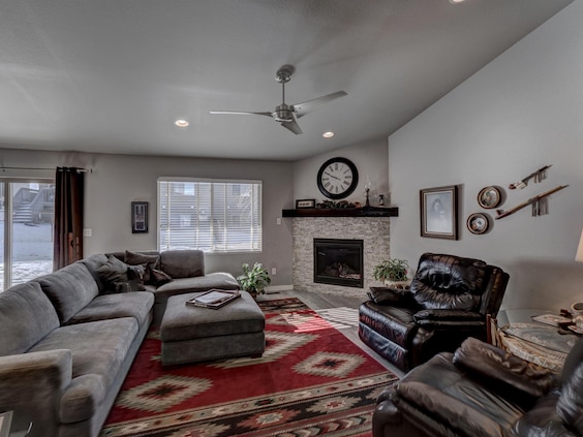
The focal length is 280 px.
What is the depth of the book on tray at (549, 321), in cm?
207.6
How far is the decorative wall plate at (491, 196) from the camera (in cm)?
307.0
